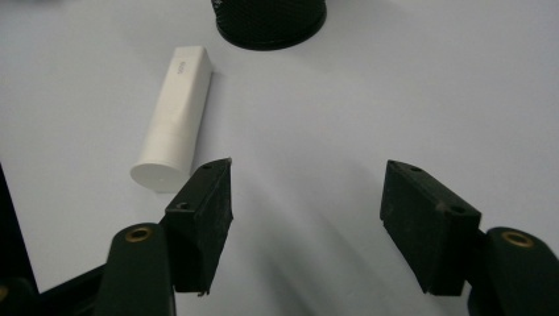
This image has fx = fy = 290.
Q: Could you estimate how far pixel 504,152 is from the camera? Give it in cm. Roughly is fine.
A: About 14 centimeters
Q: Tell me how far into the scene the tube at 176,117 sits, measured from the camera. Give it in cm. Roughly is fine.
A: About 14 centimeters
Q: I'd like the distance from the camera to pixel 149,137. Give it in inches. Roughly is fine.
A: About 5 inches
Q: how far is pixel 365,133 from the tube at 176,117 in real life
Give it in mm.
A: About 98 millimeters
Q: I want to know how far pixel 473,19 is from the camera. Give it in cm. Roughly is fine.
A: About 20 centimeters
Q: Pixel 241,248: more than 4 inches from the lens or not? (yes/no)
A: Yes
